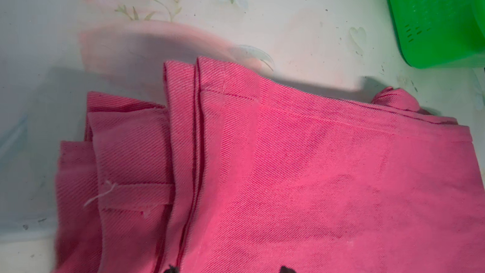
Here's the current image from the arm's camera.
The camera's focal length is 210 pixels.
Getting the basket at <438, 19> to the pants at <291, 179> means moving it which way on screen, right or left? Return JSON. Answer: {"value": "left"}
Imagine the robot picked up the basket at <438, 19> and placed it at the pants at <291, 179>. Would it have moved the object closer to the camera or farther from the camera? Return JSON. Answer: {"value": "closer"}
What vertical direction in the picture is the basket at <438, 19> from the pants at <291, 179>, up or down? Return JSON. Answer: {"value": "up"}
